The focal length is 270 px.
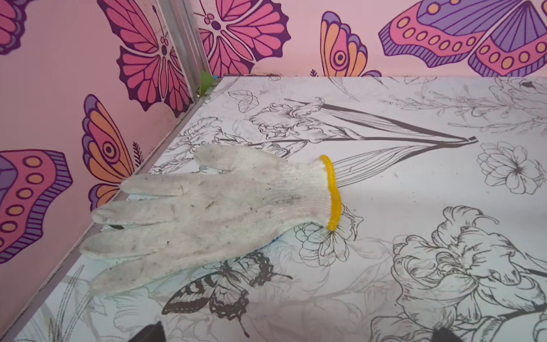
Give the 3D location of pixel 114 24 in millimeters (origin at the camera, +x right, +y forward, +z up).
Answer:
(-188, 355, 163)

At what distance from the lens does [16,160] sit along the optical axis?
0.864 feet

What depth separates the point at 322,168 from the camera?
0.244 m

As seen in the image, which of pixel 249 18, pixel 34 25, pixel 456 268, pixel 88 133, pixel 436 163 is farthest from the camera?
pixel 249 18

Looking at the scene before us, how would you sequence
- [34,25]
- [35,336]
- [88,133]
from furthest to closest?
[88,133], [34,25], [35,336]

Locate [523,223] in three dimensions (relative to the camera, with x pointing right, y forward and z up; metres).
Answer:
(0.191, 0.189, -0.038)

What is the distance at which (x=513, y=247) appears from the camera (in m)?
0.178

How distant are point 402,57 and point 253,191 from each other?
305mm

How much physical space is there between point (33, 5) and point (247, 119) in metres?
0.216

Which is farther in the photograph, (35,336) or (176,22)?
(176,22)

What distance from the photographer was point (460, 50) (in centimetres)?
36.3

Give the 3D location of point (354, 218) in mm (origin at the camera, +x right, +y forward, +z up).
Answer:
(68, 221, -37)

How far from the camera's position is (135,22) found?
38.4 cm

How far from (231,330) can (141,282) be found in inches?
3.05

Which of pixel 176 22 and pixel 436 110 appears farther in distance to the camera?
pixel 176 22

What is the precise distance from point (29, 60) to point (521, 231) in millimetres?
435

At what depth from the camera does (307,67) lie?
0.444m

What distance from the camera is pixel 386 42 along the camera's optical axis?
387mm

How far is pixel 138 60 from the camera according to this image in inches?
15.41

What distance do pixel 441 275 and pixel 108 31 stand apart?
1.365 ft

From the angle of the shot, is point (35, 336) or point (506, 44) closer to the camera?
point (35, 336)

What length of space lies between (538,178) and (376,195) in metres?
0.139

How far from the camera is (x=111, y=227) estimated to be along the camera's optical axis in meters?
0.258
